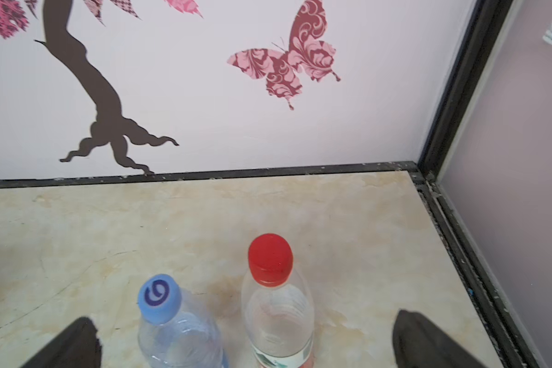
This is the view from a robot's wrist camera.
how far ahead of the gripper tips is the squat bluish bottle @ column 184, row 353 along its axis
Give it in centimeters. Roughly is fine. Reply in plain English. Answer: The approach-axis offset between the TCP and the squat bluish bottle @ column 184, row 353 is 10cm.
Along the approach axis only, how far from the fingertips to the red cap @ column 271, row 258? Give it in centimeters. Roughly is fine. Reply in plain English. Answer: The along-axis distance from the fingertips to the red cap @ column 271, row 258 works out to 10cm.
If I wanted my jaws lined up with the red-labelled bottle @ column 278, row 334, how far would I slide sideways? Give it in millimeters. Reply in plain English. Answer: Measured sideways from the fingers, the position of the red-labelled bottle @ column 278, row 334 is 24mm to the right.
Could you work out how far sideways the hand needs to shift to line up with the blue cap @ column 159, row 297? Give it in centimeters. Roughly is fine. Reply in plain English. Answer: The left/right gap between the gripper fingers and the blue cap @ column 159, row 297 measures 7cm to the left.
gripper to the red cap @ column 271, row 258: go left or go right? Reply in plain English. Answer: To grasp the red cap @ column 271, row 258, the jaws have to slide right.
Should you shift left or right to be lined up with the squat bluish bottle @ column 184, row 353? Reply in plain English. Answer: The squat bluish bottle @ column 184, row 353 is positioned to the gripper's left.
